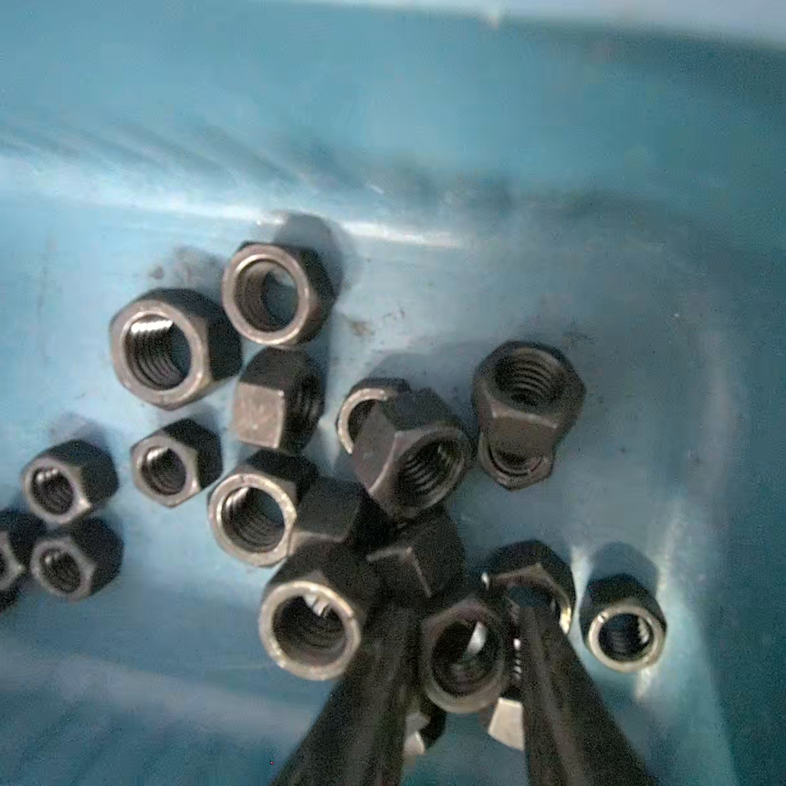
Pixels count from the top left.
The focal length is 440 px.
Q: Before grasping the black nut @ (x=175, y=456), what lateral and vertical alignment move is needed? Answer in a sentence.
A: Adjust 0.08 m left and 0.02 m up.
Q: Forward gap along the approach axis between gripper tips and the black nut @ (x=175, y=456)? Tell me briefly.
A: 0.03 m from the fingertips.
